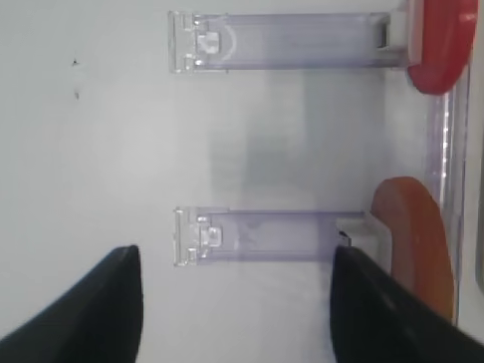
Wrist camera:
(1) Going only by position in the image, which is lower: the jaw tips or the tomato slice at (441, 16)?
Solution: the jaw tips
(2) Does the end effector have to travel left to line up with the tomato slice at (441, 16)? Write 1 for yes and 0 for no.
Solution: 0
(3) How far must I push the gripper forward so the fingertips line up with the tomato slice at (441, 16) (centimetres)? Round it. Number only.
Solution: 15
